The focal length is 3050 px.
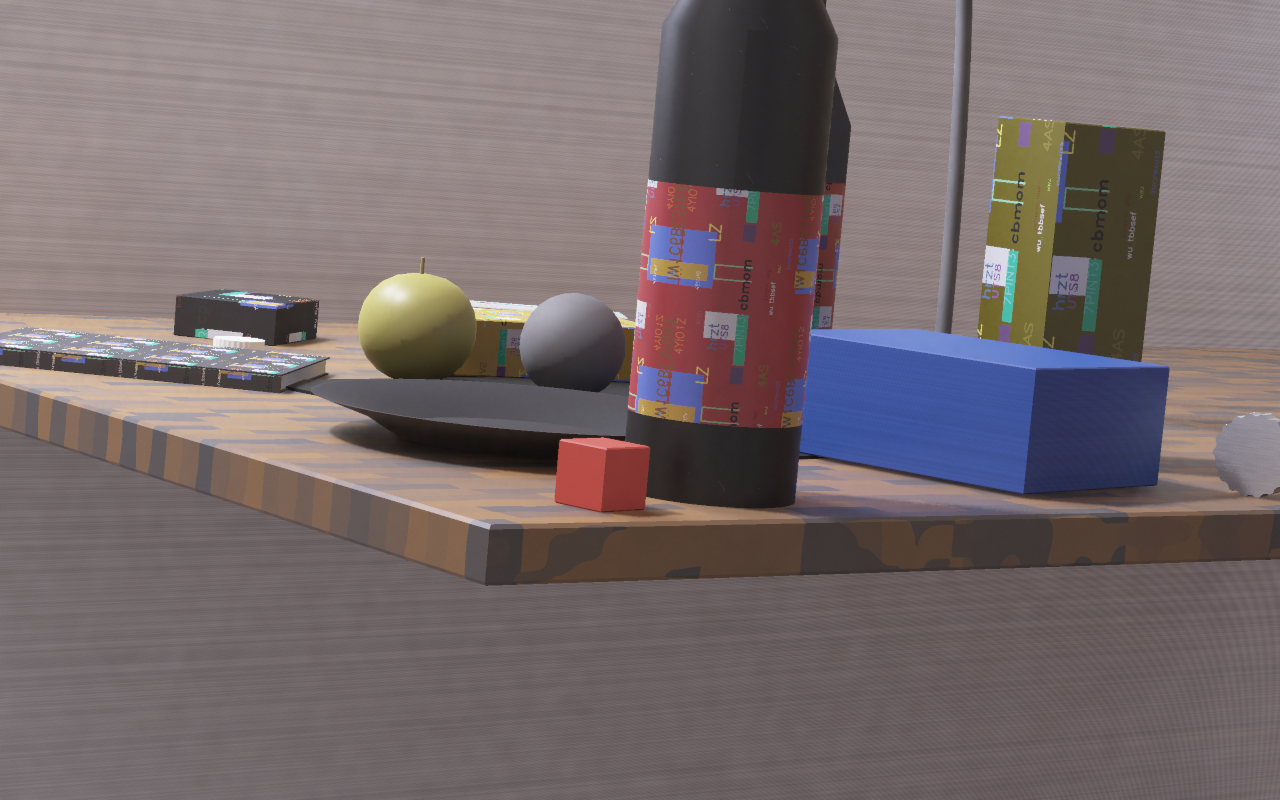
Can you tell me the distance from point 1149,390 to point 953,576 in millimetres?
1087

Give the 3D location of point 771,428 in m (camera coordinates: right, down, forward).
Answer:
(0.065, 0.014, 1.500)

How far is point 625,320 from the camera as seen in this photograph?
2111mm

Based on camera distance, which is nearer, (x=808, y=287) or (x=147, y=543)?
(x=808, y=287)

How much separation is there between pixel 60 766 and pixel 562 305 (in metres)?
0.624

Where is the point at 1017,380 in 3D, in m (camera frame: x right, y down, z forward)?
(0.202, -0.010, 1.636)

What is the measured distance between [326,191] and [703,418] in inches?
35.53

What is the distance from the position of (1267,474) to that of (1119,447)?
9.5 centimetres

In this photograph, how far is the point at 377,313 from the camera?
191.0cm

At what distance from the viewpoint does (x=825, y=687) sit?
8.894 feet

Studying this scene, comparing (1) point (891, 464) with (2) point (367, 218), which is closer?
(1) point (891, 464)

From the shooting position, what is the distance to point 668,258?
1.494 meters

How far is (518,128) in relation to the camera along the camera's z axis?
2433 mm

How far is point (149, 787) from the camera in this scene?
7.583 feet

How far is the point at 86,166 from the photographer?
7.253 feet

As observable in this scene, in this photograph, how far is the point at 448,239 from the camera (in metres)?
2.407
